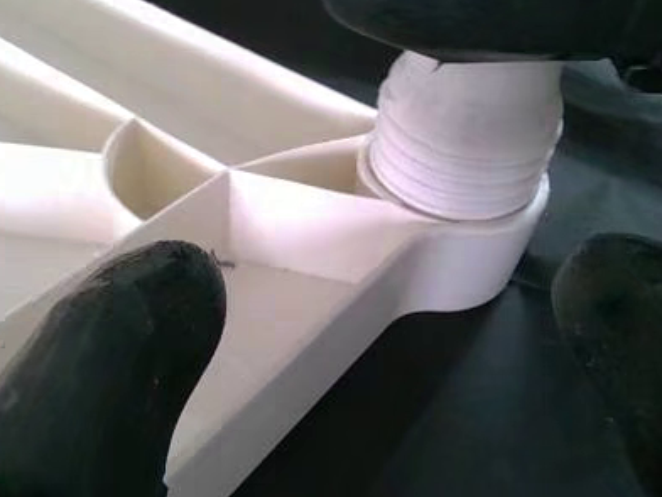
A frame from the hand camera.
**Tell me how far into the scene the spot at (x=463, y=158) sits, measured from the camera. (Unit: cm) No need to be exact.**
It's about 18 cm away.

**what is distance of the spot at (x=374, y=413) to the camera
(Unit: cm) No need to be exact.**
Roughly 20 cm from the viewpoint.

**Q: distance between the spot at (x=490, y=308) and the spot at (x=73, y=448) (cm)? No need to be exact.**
They're about 19 cm apart.

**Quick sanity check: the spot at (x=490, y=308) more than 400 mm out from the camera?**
no

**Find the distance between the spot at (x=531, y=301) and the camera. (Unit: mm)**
Its depth is about 235 mm.

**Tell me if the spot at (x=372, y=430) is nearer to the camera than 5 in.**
no

